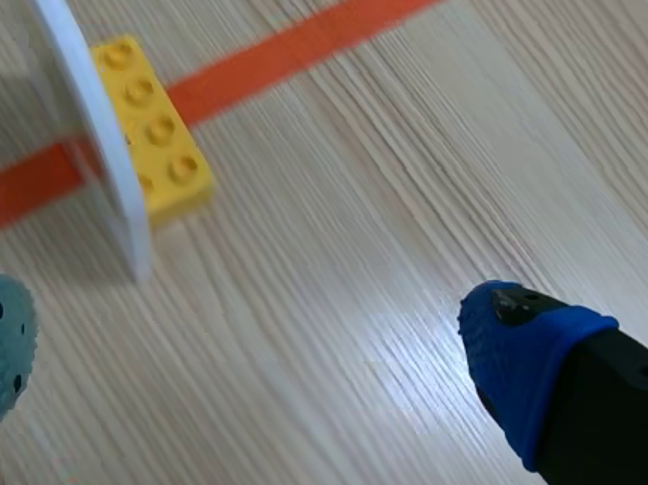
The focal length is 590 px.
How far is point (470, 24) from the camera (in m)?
0.261
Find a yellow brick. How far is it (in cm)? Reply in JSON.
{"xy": [171, 167], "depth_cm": 20.1}
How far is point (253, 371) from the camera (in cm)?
21.6
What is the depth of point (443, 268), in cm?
23.5
